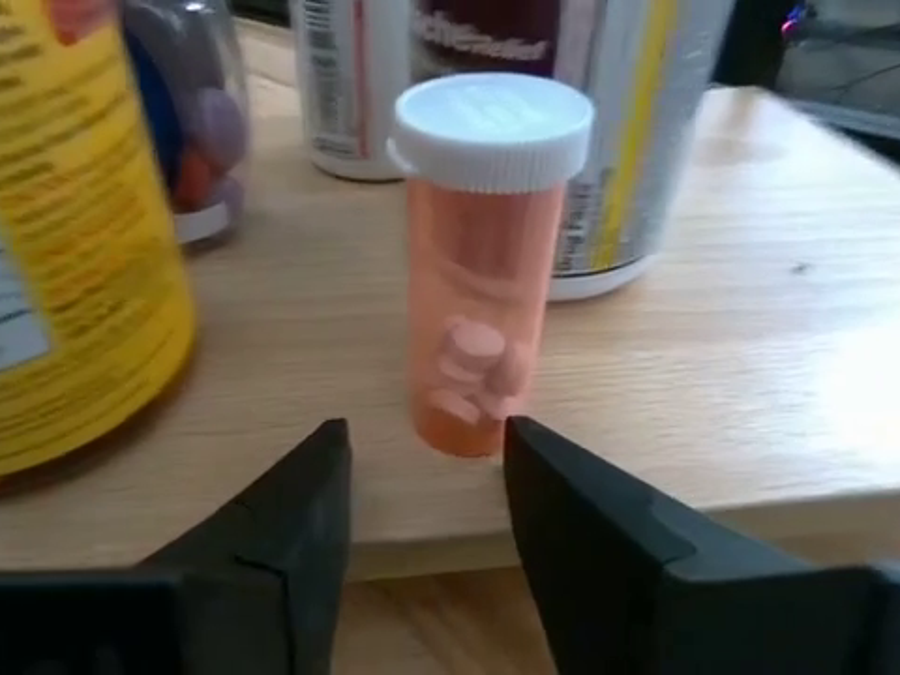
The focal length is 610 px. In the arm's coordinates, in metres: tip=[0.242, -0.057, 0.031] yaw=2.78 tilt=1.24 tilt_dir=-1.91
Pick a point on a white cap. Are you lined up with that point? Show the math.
White cap: at (492, 128)
Where the gripper would land if lowered vertically: (435, 440)
Gap right in the image ≈ 0.008 m
Gap up in the image ≈ 0.007 m
Image right, in the arm's axes = (cos(yaw), sin(yaw)) = (cos(2.78), sin(2.78)) = (-0.935, 0.354)
Image up, in the arm's axes = (-sin(yaw), cos(yaw)) = (-0.354, -0.935)
Move = gap right · image right + gap up · image up = 0.008 · (-0.935, 0.354) + 0.007 · (-0.354, -0.935) = (-0.010, -0.004) m
Target = tip + move = (0.242, -0.057) + (-0.010, -0.004) = (0.232, -0.061) m
Distance to move = √((-0.010)² + (-0.004)²) = 0.011 m
Lined up (within 0.02 m)? 0.011 < 0.02, so yes
